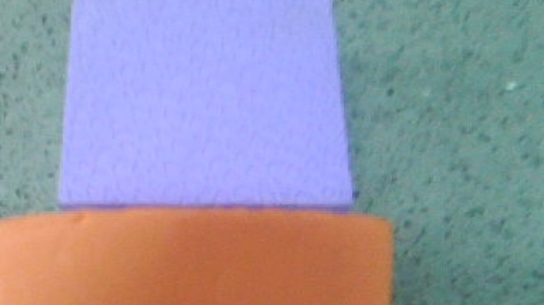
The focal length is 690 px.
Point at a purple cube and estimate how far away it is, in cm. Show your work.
Pixel: (205, 97)
Edges: (66, 90), (339, 92)
Size in the image = √((339 − 66)² + (92 − 90)²) = 273 px
Actual size ≈ 5.9 cm
Depth = focal length × actual size ÷ size in the image = 690 × 5.9 ÷ 273 = 14.9 cm
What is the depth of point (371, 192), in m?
0.21
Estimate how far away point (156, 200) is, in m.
0.14
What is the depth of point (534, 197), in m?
0.21
